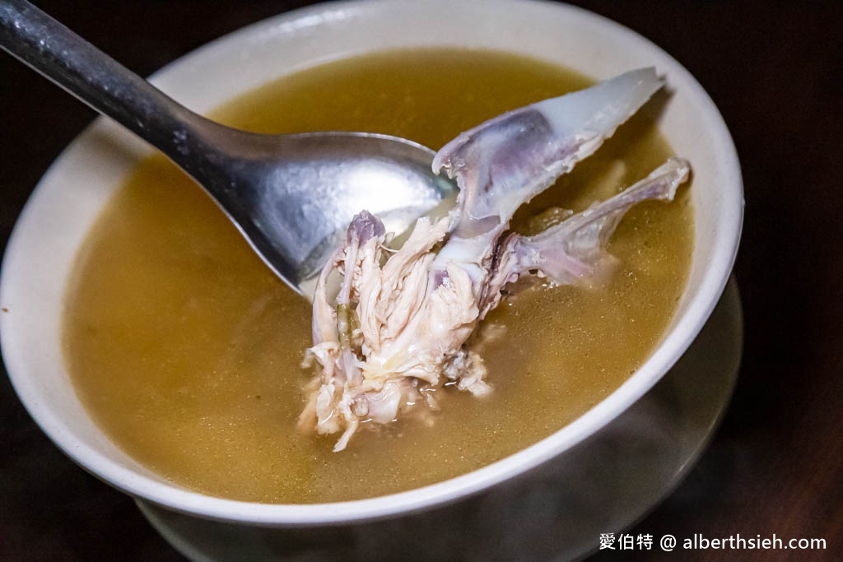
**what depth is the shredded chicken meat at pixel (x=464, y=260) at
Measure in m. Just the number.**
0.215

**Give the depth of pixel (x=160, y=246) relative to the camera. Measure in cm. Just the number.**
24.4

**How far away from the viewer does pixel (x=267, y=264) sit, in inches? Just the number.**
9.4

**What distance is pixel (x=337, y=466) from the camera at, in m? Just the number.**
0.203

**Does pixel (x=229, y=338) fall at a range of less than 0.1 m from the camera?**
no

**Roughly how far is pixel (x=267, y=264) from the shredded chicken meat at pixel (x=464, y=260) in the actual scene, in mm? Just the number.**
44

